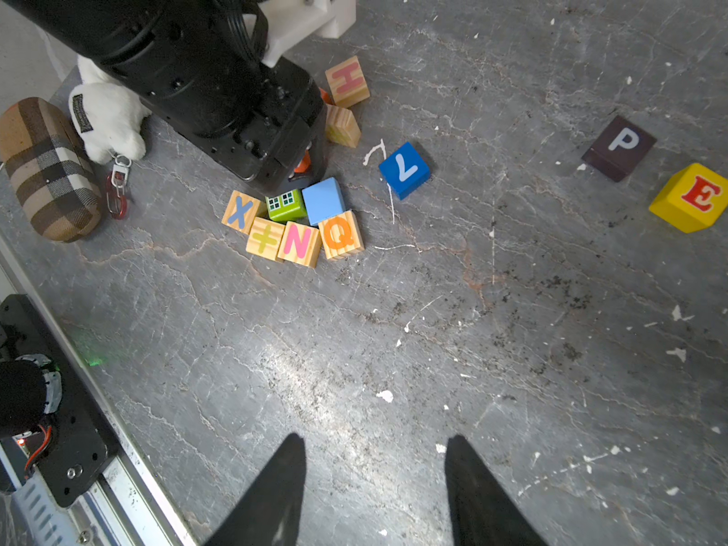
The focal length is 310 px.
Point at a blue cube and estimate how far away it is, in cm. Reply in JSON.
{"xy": [405, 171], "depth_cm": 23.7}
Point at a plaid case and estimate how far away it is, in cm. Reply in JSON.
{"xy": [38, 139], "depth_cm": 29.8}
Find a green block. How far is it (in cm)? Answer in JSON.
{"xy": [287, 207], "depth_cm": 25.0}
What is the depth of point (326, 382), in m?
0.247
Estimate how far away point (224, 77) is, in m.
0.147
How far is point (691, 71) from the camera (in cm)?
21.7
